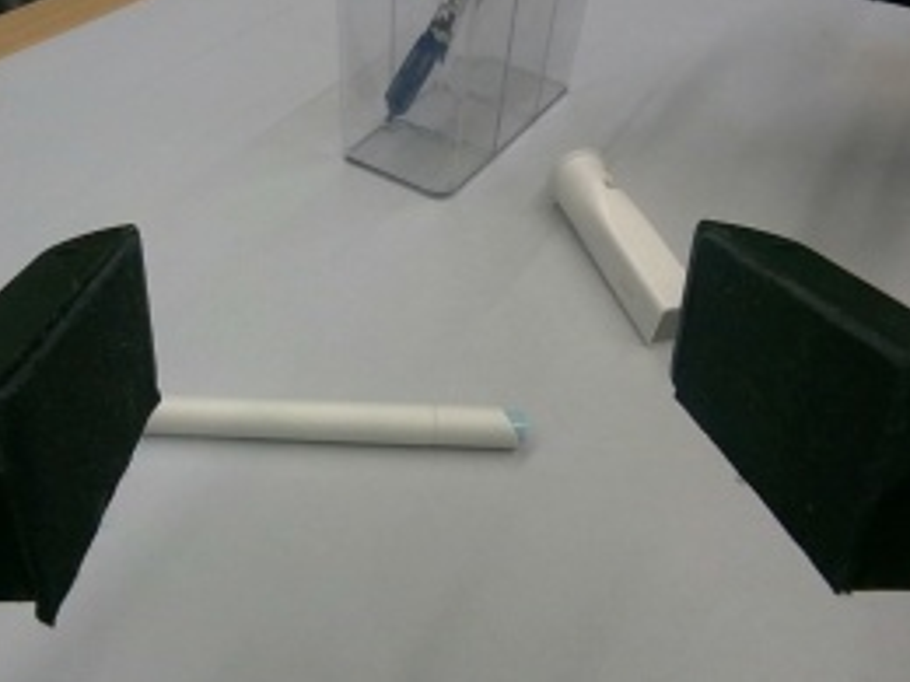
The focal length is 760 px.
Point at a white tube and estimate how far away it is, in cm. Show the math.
Location: (635, 260)
Edge pixels: (597, 260), (650, 226)
Size in pixels = √((650 - 597)² + (260 - 226)²) = 63 px
Actual size ≈ 2.3 cm
Depth = focal length × actual size / size in pixels = 760 × 2.3 / 63 = 27.7 cm
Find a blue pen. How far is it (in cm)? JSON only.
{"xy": [428, 50], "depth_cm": 29.4}
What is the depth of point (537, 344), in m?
0.275
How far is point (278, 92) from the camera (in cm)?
40.3
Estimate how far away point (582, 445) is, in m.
0.244
